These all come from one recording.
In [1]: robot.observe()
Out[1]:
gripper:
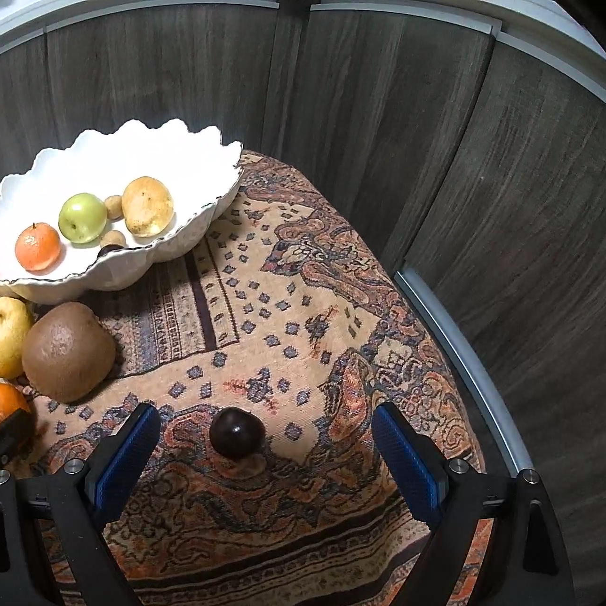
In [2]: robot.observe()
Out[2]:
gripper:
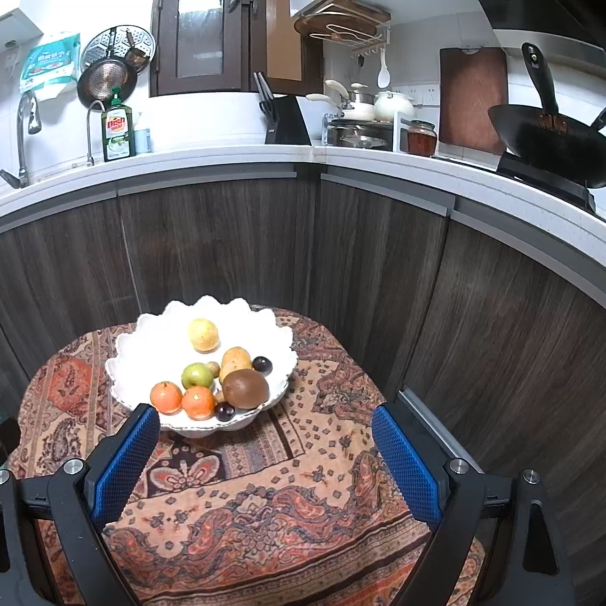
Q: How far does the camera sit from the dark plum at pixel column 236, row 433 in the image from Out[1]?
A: approximately 0.14 m
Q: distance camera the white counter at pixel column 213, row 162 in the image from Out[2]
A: approximately 0.51 m
